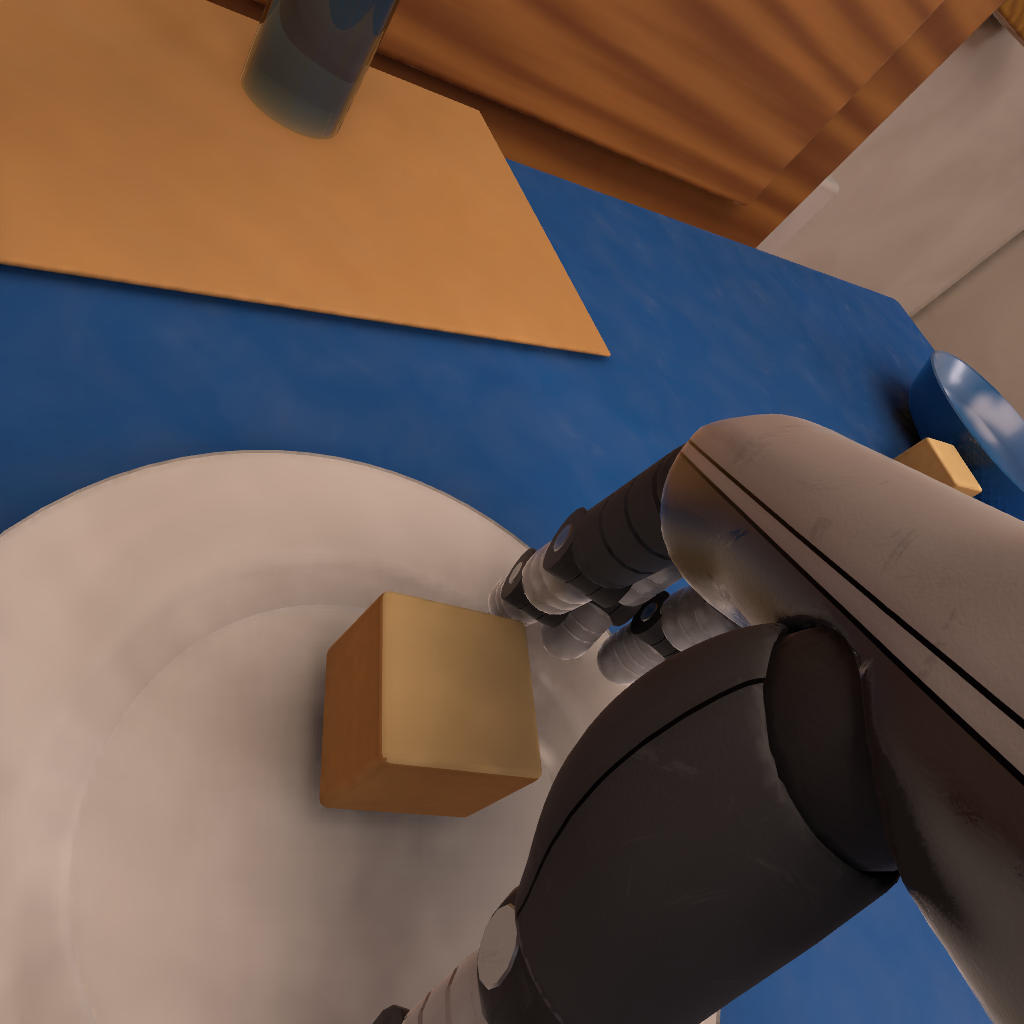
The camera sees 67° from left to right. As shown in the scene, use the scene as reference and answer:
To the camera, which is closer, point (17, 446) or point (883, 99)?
point (17, 446)

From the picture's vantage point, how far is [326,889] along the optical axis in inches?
9.09

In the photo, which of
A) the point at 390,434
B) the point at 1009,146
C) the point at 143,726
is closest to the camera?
the point at 143,726

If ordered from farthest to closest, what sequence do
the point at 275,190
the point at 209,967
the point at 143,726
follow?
the point at 275,190
the point at 143,726
the point at 209,967

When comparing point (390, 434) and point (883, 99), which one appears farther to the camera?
point (883, 99)

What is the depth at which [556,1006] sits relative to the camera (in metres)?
0.114

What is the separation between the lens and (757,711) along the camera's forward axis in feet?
0.319

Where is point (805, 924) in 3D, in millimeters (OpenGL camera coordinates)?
(37, -53, -98)

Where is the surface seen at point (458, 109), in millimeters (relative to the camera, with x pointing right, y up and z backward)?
(-41, 306, -582)

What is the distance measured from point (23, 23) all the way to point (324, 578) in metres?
0.311

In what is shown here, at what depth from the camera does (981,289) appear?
3.222 meters

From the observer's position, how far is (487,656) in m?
0.234

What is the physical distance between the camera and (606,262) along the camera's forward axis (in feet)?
1.964

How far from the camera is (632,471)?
45.9cm

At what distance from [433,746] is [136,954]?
9.1cm

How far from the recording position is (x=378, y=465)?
0.344m

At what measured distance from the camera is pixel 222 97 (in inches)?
16.47

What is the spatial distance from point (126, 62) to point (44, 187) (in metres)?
0.120

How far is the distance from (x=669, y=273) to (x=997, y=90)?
2.300 meters

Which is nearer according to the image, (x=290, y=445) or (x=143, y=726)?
(x=143, y=726)

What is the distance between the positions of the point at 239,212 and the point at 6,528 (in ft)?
0.671

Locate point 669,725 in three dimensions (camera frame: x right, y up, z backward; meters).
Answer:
(0.021, -0.029, -0.103)

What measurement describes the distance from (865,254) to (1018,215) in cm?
73.6
